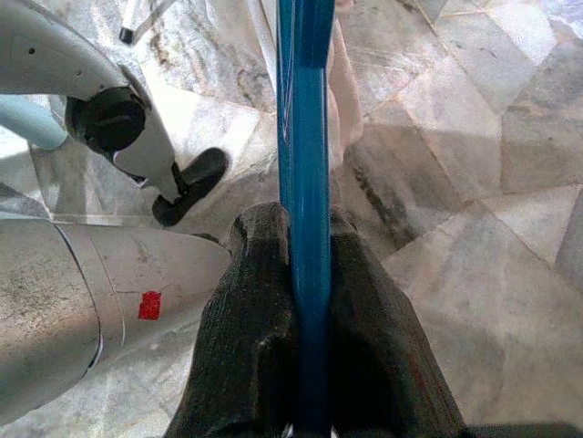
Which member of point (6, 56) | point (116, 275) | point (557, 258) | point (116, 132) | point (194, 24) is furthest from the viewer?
point (194, 24)

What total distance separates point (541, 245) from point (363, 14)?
591mm

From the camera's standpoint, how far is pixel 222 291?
0.064 metres

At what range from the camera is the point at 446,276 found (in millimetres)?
675

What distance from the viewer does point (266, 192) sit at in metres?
0.732

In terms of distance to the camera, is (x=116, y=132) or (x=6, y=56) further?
(x=116, y=132)

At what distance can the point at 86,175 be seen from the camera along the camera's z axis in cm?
78.4

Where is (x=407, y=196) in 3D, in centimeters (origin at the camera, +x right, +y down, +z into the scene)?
(21.7, -4.1, 70.9)

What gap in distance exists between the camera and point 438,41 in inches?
30.31

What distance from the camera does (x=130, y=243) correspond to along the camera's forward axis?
233 millimetres

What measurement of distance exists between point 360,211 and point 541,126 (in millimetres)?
389

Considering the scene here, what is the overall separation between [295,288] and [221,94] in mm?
782

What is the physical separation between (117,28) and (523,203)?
3.092ft

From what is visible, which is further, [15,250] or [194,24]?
[194,24]

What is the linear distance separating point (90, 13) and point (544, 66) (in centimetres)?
100.5

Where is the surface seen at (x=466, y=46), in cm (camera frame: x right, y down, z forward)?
(35.8, -35.5, 76.2)

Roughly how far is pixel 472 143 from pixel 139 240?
0.674 m

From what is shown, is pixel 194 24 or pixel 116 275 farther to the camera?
pixel 194 24

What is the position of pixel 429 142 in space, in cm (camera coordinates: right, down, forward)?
(26.6, -14.8, 72.6)

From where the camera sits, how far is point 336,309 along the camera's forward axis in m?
0.061

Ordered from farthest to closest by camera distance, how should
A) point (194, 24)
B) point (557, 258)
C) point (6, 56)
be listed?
point (194, 24) → point (557, 258) → point (6, 56)

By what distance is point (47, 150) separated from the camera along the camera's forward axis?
80.6 cm

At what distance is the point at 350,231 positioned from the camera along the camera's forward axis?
79mm
